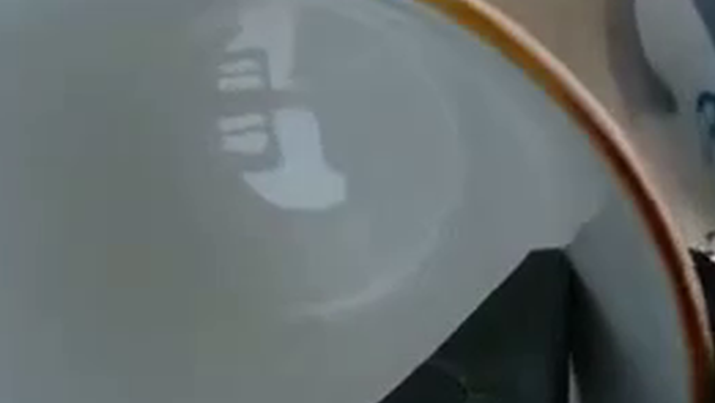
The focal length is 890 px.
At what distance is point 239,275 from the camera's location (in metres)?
0.153

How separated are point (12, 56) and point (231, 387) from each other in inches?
2.47

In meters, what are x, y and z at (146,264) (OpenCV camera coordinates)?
(-0.031, 0.009, 0.146)

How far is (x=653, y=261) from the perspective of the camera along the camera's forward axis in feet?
0.268

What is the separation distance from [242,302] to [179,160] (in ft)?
0.085

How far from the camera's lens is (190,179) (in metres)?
0.147

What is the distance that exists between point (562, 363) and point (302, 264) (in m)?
0.073

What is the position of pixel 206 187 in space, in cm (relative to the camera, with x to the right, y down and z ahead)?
(-2.3, -0.2, 14.9)

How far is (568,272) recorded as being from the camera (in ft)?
0.318

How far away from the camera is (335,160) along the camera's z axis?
0.491 feet

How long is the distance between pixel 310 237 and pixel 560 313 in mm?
73

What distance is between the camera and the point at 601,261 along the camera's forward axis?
3.59 inches

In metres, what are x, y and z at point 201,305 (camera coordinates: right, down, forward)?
(-0.024, 0.016, 0.150)

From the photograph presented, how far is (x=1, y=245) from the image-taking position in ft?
0.417

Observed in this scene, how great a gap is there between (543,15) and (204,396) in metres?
0.099

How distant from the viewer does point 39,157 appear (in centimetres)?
12.5

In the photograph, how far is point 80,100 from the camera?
12.3cm
